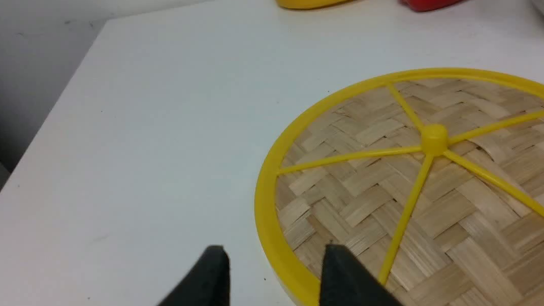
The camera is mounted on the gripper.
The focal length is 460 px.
(1) depth of pixel (x=409, y=51) relative to pixel (x=454, y=177), how much more
a) 6.3 centimetres
b) 13.8 centimetres
Solution: b)
(2) Measured from the camera, is pixel (x=146, y=176) farther than pixel (x=492, y=20)?
a) Yes
b) No
Solution: b)
(3) Depth of pixel (x=280, y=32) from the viewer?
a) 45.7 centimetres
b) 23.1 centimetres
Solution: a)
(4) Can you tell me whether pixel (x=449, y=273) or pixel (x=425, y=93) is closer to the camera?
a) pixel (x=425, y=93)
b) pixel (x=449, y=273)
Solution: b)
(5) What's the 3D distance pixel (x=425, y=93) to pixel (x=454, y=177)?
a) 8.9 centimetres
b) 18.0 centimetres
Solution: a)
